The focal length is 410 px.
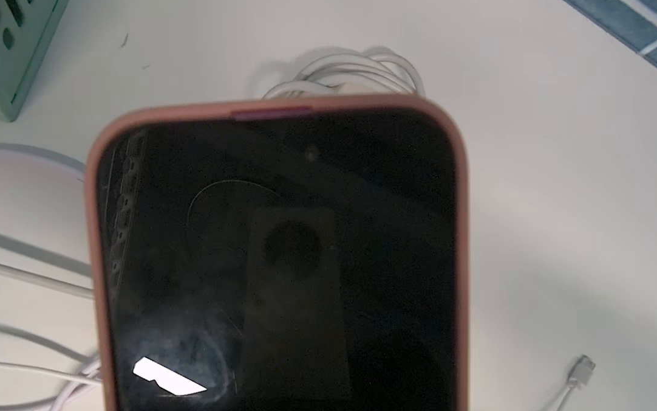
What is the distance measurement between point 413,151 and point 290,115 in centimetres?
2.2

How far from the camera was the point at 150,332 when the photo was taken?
7.1cm

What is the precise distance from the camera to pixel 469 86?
1.042 ft

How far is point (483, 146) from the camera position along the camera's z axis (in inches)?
12.14

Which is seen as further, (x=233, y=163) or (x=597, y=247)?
(x=597, y=247)

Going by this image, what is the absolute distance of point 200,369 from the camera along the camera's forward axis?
7.1cm

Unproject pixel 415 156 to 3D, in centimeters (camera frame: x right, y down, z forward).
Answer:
(1.5, -0.7, 7.4)

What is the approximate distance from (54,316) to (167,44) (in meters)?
0.153

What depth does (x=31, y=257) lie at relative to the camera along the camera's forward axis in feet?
0.620

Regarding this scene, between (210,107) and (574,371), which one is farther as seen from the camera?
(574,371)

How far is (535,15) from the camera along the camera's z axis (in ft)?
1.173

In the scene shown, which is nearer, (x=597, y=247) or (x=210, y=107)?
(x=210, y=107)

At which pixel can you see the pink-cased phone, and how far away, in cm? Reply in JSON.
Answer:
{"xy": [277, 344], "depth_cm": 7.1}

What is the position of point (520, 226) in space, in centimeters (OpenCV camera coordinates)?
(13.3, 1.7, 30.1)

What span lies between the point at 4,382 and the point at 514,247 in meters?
0.311

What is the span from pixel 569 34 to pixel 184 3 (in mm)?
294

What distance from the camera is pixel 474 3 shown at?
34.0cm

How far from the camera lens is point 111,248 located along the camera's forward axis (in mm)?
72
